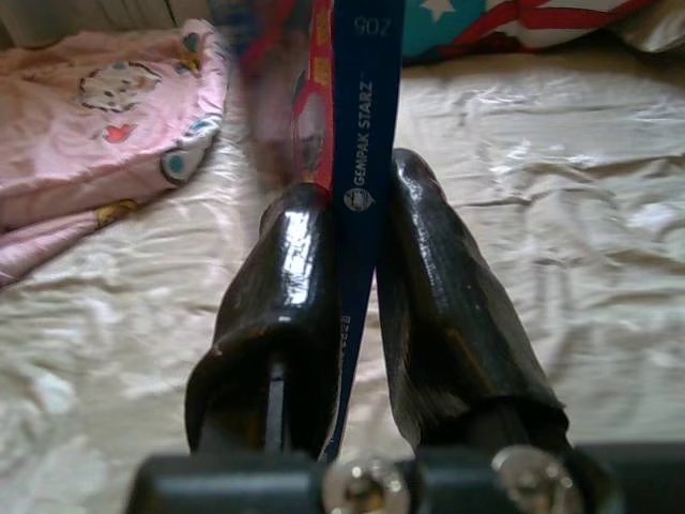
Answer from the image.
The distance between the lens and the thin comic book located at (363, 117) is 6.7 cm.
The depth of the surface at (65, 44) is 109.5 cm.
Seen from the camera, the surface at (599, 387) lies at a depth of 42.5 cm.
As the crow flies, the surface at (30, 272) to the thin comic book located at (363, 117) is 66.4 cm.
Of the surface at (603, 321) and the surface at (30, 272), the shallower in depth is the surface at (603, 321).
